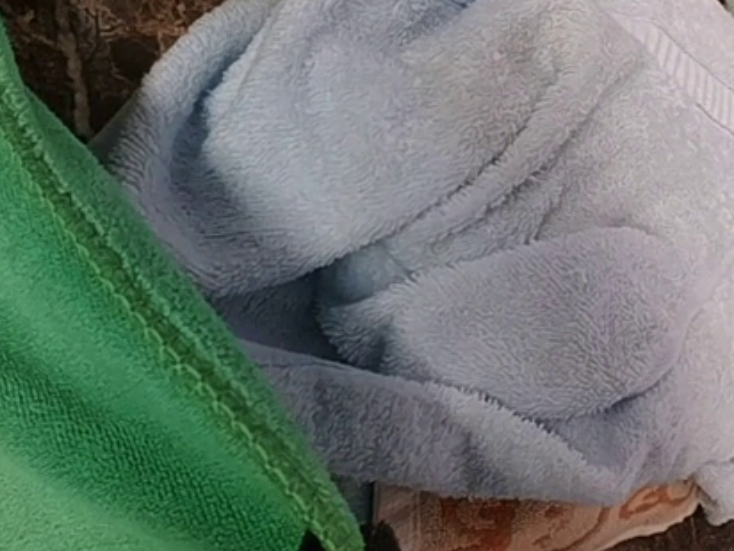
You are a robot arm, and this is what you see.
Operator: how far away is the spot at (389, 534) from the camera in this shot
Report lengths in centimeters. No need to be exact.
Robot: Roughly 9 centimeters.
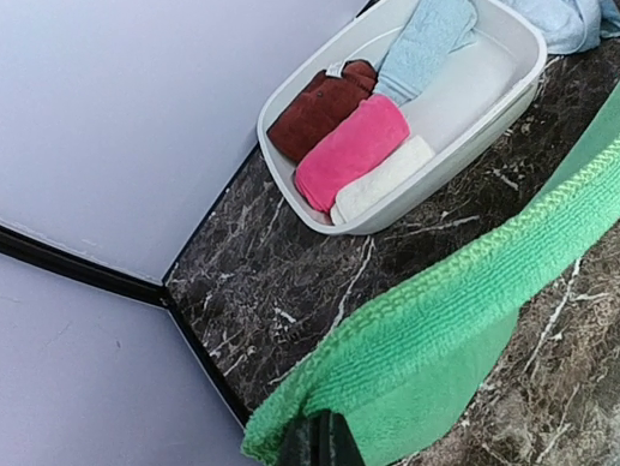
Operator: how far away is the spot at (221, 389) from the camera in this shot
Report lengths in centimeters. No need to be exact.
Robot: Roughly 58 centimeters.
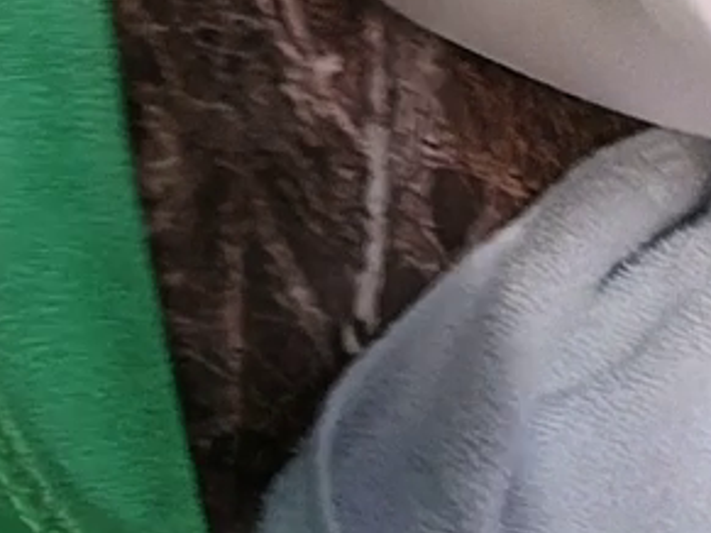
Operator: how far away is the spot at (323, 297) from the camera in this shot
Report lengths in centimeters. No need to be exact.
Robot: Roughly 15 centimeters.
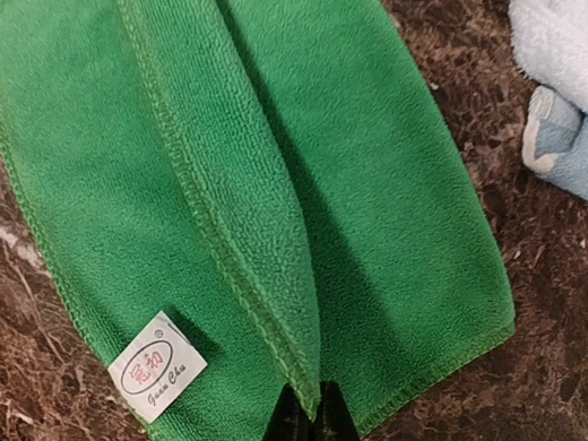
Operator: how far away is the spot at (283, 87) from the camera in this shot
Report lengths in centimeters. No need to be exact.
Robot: Roughly 13 centimeters.
